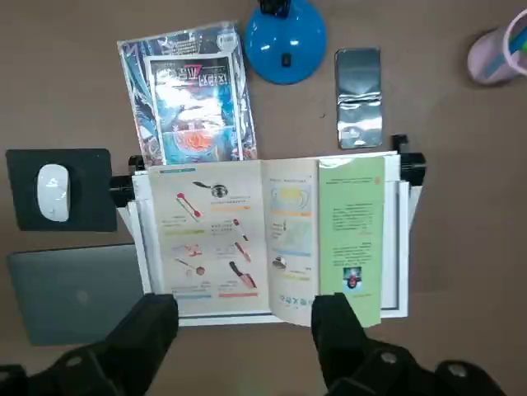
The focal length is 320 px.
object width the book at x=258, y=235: 329 mm
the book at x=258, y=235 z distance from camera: 482 mm
